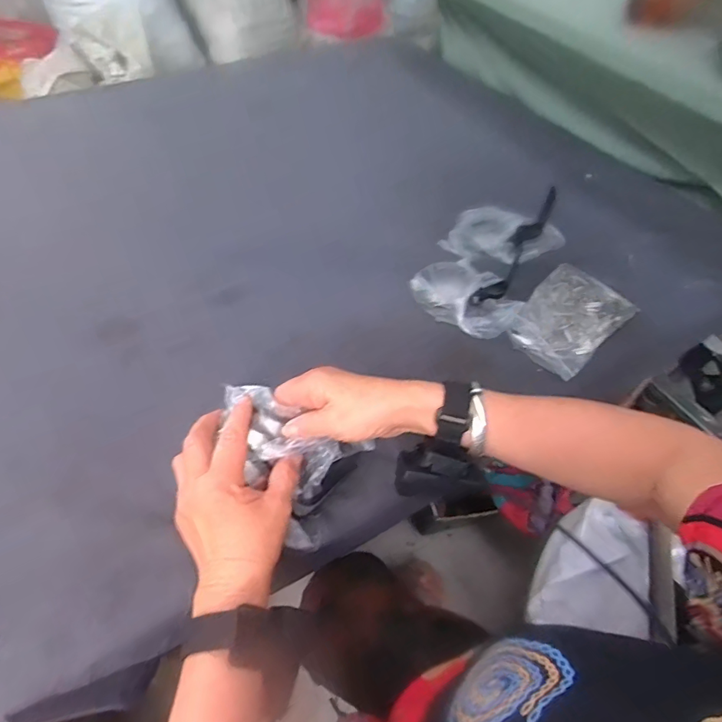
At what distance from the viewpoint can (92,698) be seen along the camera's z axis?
0.393 metres

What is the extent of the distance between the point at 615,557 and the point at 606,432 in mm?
470

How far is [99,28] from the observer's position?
163.0 centimetres

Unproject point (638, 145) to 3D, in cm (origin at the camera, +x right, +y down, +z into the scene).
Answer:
(46.3, -36.0, 77.5)

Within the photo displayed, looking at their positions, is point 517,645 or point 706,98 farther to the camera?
point 706,98

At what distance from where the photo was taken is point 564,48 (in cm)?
79.1

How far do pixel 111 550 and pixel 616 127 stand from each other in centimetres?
94.5

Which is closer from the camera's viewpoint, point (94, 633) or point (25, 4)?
point (94, 633)

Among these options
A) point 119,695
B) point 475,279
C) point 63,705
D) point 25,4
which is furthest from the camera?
point 25,4

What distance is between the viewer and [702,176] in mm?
689

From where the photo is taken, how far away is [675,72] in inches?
23.78

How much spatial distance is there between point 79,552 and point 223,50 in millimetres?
2137

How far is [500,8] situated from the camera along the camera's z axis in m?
0.874

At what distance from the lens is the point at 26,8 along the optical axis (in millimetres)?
1810

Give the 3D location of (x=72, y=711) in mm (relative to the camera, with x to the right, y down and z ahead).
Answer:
(-237, 288, 376)

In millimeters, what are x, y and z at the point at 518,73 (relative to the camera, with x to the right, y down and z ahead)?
(315, -572, 924)

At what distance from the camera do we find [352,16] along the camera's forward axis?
1.967 metres

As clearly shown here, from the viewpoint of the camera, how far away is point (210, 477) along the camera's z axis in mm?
343

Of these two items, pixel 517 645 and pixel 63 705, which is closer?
pixel 517 645

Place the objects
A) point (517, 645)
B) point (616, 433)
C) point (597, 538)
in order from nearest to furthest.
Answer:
point (517, 645) < point (616, 433) < point (597, 538)

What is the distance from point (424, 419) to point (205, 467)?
0.172 m

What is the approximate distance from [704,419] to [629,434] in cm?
70.1

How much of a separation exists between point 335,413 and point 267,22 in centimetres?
204.2
